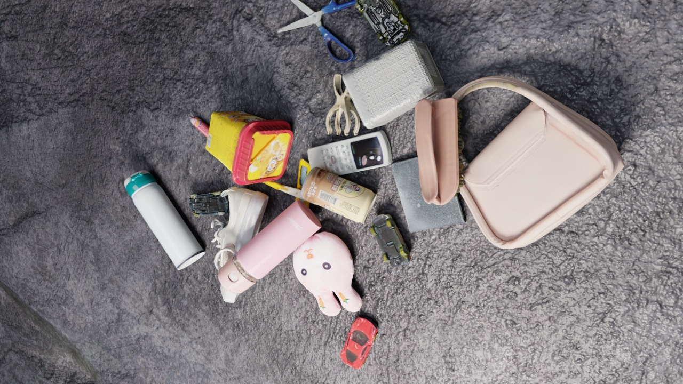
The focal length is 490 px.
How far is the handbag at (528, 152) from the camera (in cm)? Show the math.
Opposite edges: (510, 77), (510, 249)
Physical span across the line of sight ~ 23.8 cm
Span in pixels = 249 - 77 = 172 px
Depth = focal length * physical span / span in pixels = 490 * 23.8 / 172 = 67.8 cm
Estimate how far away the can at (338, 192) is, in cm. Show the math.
Opposite edges: (304, 181), (371, 209)
Physical span across the line of sight ~ 12.0 cm
Span in pixels = sqrt((371 - 304)**2 + (209 - 181)**2) = 73 px
Depth = focal length * physical span / span in pixels = 490 * 12.0 / 73 = 80.5 cm
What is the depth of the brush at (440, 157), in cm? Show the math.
Opposite edges: (435, 100), (439, 205)
Physical span across the line of sight ~ 14.5 cm
Span in pixels = sqrt((439 - 435)**2 + (205 - 100)**2) = 105 px
Depth = focal length * physical span / span in pixels = 490 * 14.5 / 105 = 67.7 cm
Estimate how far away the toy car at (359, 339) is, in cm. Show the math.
Opposite edges: (368, 319), (349, 366)
Physical span across the line of sight ~ 9.2 cm
Span in pixels = sqrt((368 - 349)**2 + (366 - 319)**2) = 51 px
Depth = focal length * physical span / span in pixels = 490 * 9.2 / 51 = 88.4 cm
